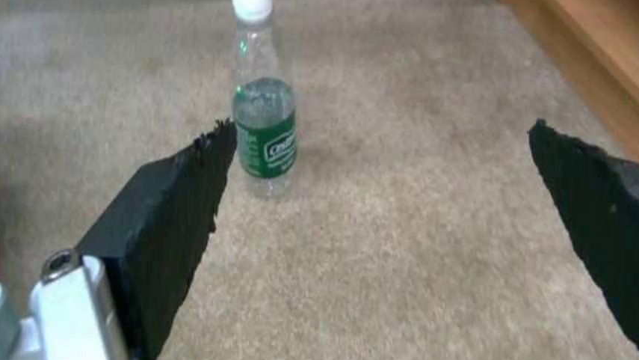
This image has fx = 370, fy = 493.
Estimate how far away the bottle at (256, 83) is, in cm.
34.3
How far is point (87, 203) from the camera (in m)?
0.384
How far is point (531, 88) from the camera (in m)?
0.524
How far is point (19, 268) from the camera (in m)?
0.341
